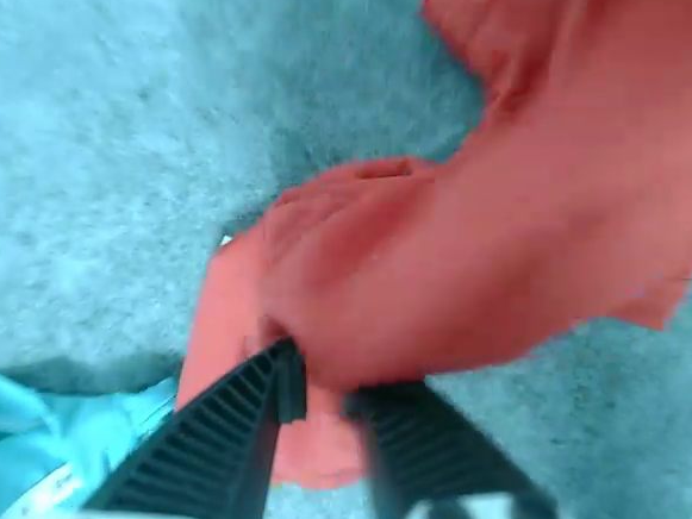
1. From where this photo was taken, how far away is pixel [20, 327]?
approx. 8.1in
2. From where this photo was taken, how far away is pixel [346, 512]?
approx. 8.5in
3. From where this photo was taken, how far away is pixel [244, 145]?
approx. 7.4in
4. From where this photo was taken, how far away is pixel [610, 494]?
approx. 8.1in
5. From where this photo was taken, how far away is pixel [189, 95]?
approx. 7.3in
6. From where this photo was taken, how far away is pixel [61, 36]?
approx. 7.3in
